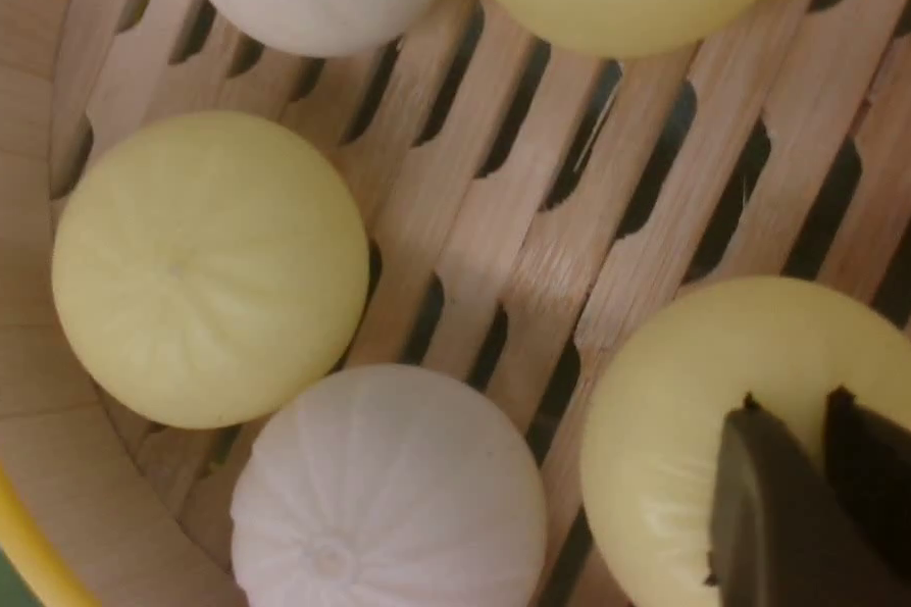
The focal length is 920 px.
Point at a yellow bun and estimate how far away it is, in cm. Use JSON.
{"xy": [210, 243], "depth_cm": 15.1}
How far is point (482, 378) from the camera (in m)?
0.175
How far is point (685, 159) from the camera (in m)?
0.164
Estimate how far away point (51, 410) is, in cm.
17.8
